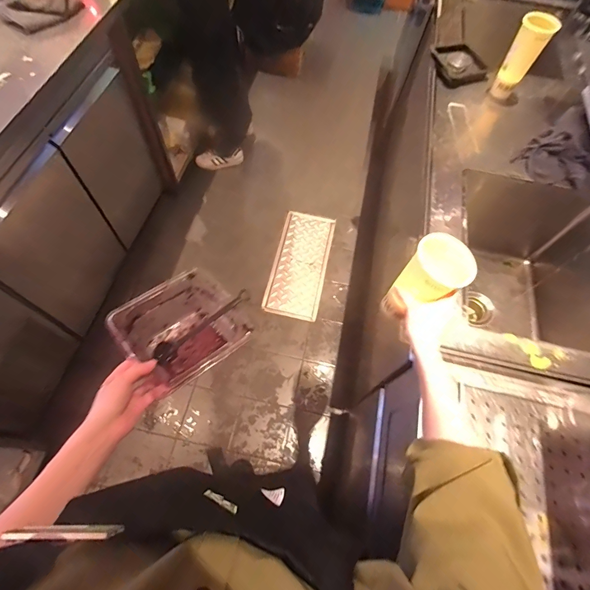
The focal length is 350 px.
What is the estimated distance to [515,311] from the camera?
3.353 ft

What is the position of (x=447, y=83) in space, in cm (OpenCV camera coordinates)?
(44.3, -61.6, 100.6)

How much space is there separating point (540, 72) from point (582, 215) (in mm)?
780

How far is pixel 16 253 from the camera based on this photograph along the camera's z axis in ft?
4.330

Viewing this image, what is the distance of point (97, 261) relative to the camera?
1.609 meters

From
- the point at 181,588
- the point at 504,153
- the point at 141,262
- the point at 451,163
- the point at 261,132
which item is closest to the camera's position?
the point at 181,588

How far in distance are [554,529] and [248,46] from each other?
254.4 cm

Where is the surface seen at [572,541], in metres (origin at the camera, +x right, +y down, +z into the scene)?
(0.432, 0.385, 0.538)

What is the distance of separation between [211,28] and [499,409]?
1709 millimetres

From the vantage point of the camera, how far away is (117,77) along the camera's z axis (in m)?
1.214

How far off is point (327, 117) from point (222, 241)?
41.28 inches

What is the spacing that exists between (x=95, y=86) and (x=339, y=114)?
58.14 inches

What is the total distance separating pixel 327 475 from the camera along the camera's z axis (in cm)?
126.9

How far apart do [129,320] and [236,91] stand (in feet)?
5.177

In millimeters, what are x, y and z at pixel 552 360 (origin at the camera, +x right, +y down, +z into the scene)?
(492, 125, 660)

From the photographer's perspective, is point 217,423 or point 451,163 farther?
point 217,423

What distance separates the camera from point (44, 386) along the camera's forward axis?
1115mm

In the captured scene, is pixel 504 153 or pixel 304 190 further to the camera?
pixel 304 190

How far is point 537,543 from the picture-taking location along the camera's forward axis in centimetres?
52.3

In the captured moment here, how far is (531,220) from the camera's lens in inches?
40.47

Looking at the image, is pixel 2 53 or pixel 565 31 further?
pixel 565 31

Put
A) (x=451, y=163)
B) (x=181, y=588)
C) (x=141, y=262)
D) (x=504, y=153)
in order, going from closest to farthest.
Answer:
1. (x=181, y=588)
2. (x=451, y=163)
3. (x=504, y=153)
4. (x=141, y=262)

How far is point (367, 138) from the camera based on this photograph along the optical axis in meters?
2.048
